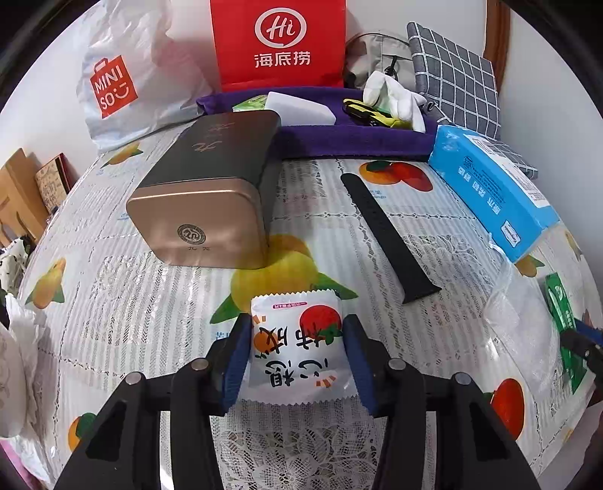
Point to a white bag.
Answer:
[121, 79]

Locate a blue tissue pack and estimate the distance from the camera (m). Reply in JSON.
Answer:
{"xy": [490, 189], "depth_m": 0.152}

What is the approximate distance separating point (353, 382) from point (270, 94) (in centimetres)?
29.4

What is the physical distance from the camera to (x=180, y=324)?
0.12m

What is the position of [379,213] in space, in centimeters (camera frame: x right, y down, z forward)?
(6.7, -4.0, 17.8)

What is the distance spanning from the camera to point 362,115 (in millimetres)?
244

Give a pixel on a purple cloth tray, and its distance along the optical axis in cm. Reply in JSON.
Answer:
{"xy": [339, 136], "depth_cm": 20.4}

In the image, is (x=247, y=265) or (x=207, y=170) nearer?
(x=207, y=170)

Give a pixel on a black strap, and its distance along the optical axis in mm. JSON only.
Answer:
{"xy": [388, 234], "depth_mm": 165}

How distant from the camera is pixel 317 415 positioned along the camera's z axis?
9.7cm

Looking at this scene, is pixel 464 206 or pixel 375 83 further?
pixel 375 83

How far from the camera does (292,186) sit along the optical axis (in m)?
0.20

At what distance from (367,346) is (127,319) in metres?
0.15

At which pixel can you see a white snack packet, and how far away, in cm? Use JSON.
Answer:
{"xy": [298, 347], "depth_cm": 10.2}

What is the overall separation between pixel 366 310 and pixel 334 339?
0.117 feet

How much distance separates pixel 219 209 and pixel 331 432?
0.406 feet

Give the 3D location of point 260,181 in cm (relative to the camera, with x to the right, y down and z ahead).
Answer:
(-1.9, -4.2, 11.5)

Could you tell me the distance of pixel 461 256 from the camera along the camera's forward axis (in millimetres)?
155

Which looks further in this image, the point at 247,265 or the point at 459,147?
the point at 459,147

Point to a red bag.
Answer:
(279, 42)

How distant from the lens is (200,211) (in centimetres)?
10.7

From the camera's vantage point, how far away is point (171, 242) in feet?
0.42

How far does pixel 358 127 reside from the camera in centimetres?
20.1
